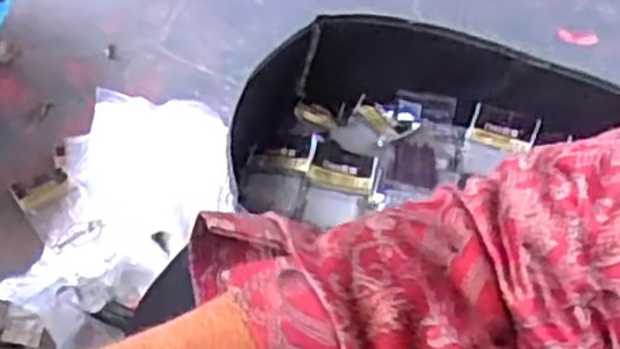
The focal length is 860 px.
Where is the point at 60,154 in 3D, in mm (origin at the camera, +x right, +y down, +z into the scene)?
(-281, -23, 944)

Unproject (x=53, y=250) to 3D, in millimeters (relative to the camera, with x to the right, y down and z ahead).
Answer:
(-260, 77, 845)

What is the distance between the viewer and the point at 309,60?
965 mm

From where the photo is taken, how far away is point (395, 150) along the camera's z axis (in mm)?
933

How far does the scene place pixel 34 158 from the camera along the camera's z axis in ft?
3.091

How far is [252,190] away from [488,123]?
0.281 metres

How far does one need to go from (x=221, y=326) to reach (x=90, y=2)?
3.081 feet

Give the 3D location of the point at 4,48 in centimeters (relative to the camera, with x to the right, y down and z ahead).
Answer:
(-37.6, -15.7, 102.9)

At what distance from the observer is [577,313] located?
0.288 meters

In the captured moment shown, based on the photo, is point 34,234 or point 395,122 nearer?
point 34,234

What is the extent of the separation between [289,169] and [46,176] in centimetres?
28.2

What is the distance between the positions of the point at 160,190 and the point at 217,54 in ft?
0.895

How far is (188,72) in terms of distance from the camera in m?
1.065

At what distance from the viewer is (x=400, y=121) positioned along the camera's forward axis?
0.956 meters

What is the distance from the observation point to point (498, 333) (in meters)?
0.297

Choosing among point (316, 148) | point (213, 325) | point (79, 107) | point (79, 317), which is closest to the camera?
point (213, 325)

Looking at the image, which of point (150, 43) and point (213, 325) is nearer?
point (213, 325)

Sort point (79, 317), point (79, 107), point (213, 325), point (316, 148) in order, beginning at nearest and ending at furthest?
1. point (213, 325)
2. point (79, 317)
3. point (316, 148)
4. point (79, 107)

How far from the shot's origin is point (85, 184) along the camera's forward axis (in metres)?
0.899

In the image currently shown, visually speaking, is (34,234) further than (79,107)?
No

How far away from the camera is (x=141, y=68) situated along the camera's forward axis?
106.1 cm

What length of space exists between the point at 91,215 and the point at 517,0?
74.2 cm

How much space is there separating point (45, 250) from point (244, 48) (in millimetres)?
402
